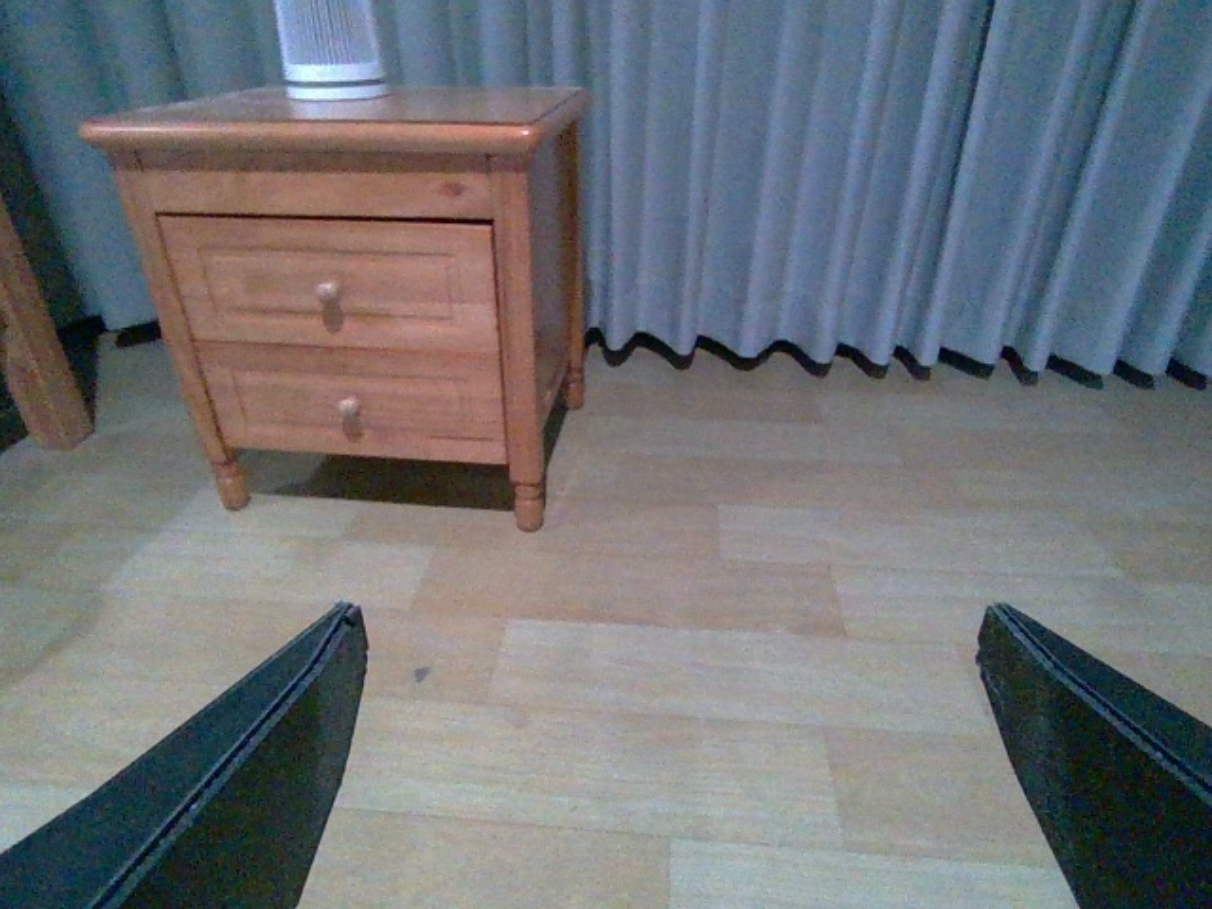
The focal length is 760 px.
Does moving the drawer seen at <326, 283> to the image centre require increasing its x-coordinate?
yes
With col = int(2 * x / width), which index would the nightstand seen at <364, 264> get, column 0 or column 1?
column 0
